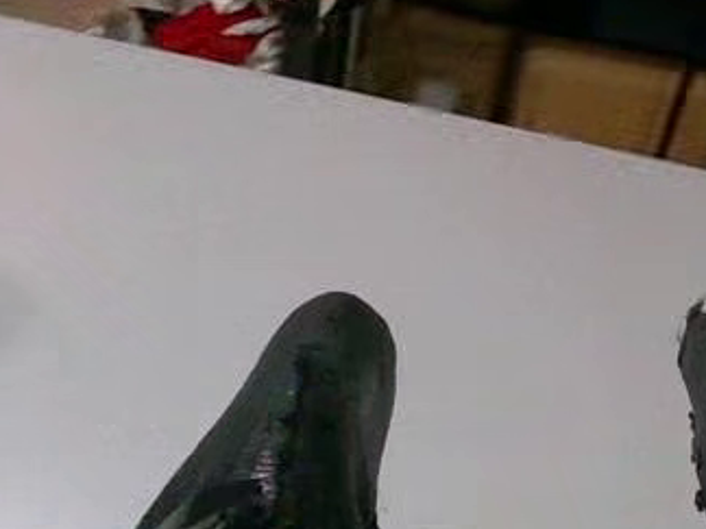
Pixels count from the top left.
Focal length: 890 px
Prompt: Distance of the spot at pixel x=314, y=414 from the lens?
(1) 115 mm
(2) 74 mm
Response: (2) 74 mm

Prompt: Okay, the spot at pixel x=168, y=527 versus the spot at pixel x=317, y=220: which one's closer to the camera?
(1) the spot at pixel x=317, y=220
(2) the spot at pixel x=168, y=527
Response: (2) the spot at pixel x=168, y=527

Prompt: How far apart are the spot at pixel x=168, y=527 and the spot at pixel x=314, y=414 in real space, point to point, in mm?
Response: 15 mm

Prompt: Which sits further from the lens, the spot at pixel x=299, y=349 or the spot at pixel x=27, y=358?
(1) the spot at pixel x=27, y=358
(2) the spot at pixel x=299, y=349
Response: (1) the spot at pixel x=27, y=358

